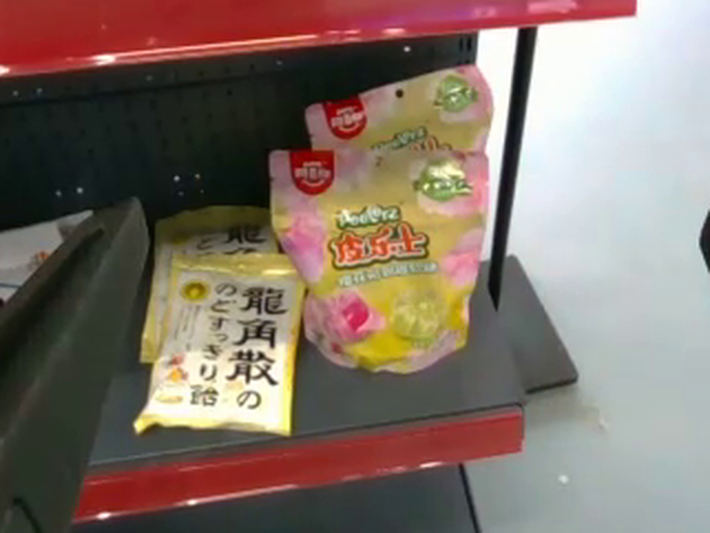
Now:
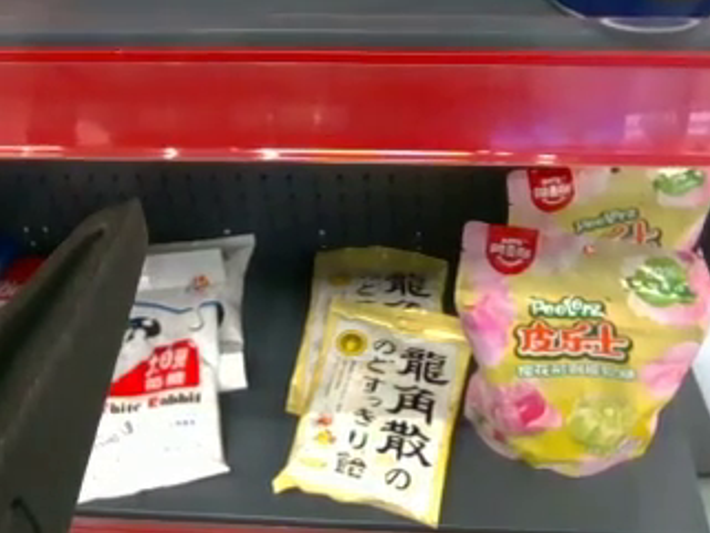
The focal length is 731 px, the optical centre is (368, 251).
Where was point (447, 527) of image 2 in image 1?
[299, 434]
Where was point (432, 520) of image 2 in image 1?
[285, 430]
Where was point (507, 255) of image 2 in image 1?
[311, 177]
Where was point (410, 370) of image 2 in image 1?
[251, 306]
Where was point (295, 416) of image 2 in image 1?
[149, 364]
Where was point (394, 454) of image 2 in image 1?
[243, 379]
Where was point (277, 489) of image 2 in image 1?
[139, 429]
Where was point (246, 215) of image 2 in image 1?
[80, 192]
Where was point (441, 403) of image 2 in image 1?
[282, 329]
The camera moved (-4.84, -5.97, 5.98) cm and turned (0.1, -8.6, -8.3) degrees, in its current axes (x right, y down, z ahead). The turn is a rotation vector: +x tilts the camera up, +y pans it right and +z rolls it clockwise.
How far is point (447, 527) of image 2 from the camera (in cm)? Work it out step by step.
In image 1: (299, 434)
Lens distortion: small
Without the rotation = (299, 434) rotated by (-0.1, 8.6, 8.3) degrees = (383, 430)
Parallax in y = 430 - 527 = -97 px
Pixels from centre = 430 - 251 = 179 px
Depth = (focal length * move down - pixels from centre * move ahead) / parallax = (731 * (-5.97) - 179 * 5.98) / (-97) = (-4364.07 - 1070.42) / (-97) = -5434.49 / (-97) = 56.0 cm
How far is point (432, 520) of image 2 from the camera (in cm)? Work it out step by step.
In image 1: (285, 430)
Lens distortion: small
Without the rotation = (285, 430) rotated by (-0.1, 8.6, 8.3) degrees = (370, 424)
Parallax in y = 424 - 520 = -96 px
Pixels from centre = 424 - 251 = 173 px
Depth = (focal length * move down - pixels from centre * move ahead) / parallax = (731 * (-5.97) - 173 * 5.98) / (-96) = (-4364.07 - 1034.54) / (-96) = -5398.61 / (-96) = 56.2 cm
